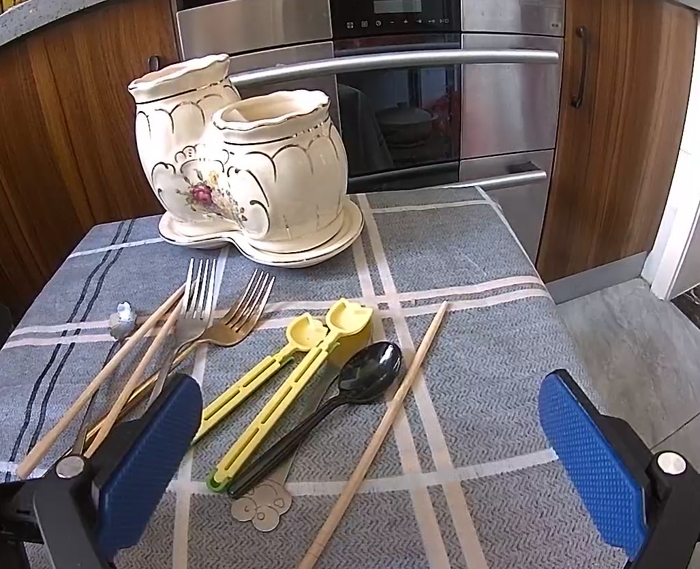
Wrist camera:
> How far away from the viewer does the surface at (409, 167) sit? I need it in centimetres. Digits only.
63.5
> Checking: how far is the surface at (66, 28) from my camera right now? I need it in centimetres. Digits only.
37.6
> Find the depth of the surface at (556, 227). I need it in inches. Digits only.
31.0
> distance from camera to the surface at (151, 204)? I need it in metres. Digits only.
0.563
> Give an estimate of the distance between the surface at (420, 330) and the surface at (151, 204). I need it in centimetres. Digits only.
47.8
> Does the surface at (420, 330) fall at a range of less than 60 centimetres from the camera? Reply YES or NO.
YES
